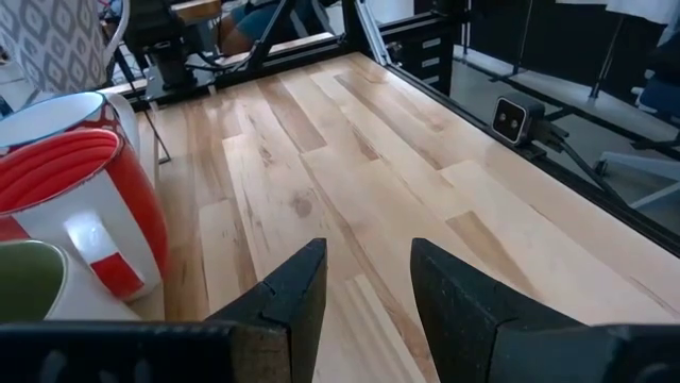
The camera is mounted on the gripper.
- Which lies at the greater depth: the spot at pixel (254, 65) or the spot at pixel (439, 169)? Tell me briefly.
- The farther one is the spot at pixel (254, 65).
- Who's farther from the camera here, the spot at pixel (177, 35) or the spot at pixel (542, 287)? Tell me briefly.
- The spot at pixel (177, 35), it's more distant.
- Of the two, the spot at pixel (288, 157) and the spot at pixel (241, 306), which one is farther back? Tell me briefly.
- the spot at pixel (288, 157)
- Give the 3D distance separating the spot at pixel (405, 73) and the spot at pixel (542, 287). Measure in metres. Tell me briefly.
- Around 0.446m, point to point.
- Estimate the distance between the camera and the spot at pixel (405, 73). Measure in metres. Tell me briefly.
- Close to 0.605m.
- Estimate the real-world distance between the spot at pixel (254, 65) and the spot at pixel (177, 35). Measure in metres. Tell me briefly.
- Best guess: 0.142m.
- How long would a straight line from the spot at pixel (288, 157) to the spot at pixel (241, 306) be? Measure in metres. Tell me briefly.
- The distance is about 0.395m.
